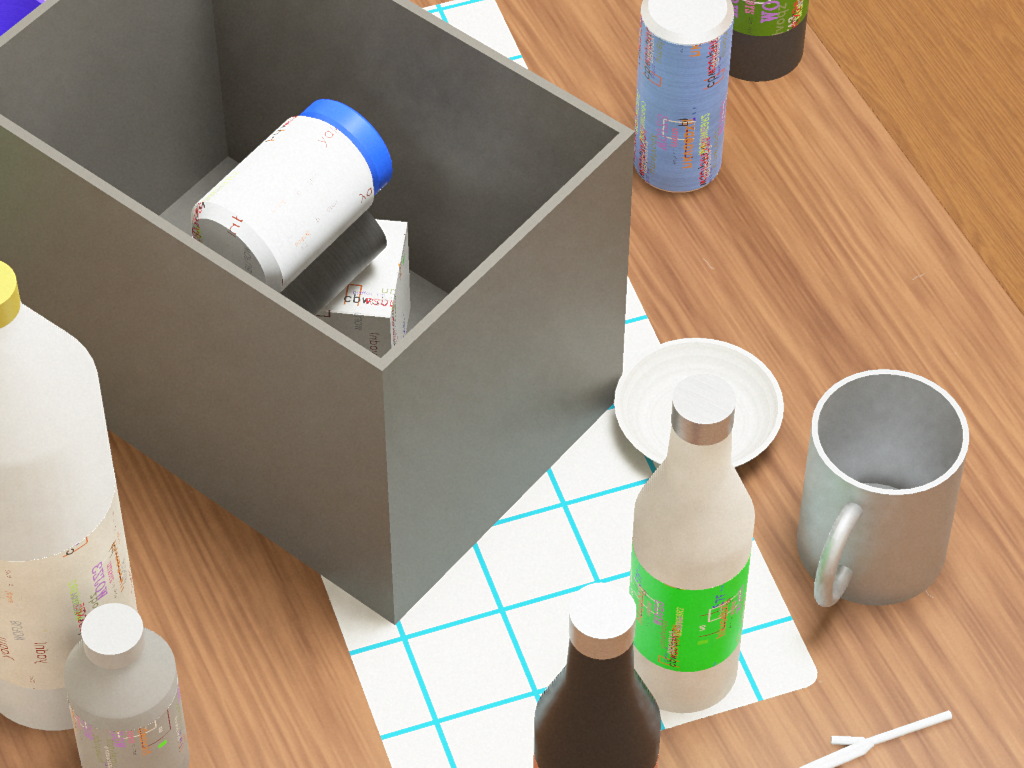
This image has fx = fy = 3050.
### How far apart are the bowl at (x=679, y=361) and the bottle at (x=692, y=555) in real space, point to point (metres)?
~0.26 meters

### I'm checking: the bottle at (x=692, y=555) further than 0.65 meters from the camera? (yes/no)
yes

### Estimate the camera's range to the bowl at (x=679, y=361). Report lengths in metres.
~1.73 meters

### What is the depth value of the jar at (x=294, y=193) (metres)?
~1.55 meters

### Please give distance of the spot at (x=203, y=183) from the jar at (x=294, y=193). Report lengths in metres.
~0.29 meters

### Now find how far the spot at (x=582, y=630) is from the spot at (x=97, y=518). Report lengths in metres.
~0.27 meters

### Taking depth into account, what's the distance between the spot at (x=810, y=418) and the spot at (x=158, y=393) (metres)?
~0.37 meters

